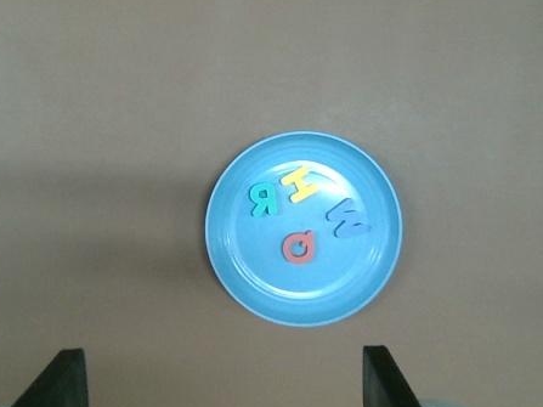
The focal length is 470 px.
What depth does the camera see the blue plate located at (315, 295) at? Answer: About 0.502 m.
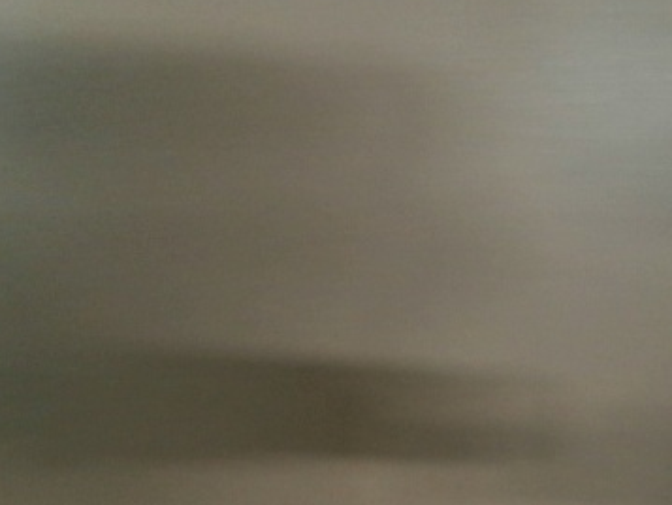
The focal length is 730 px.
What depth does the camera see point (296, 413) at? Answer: About 0.234 m.
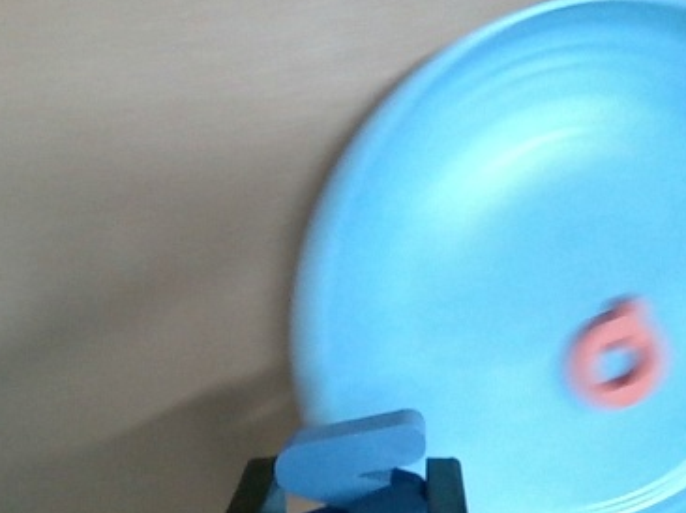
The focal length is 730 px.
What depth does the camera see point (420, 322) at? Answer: About 0.236 m.
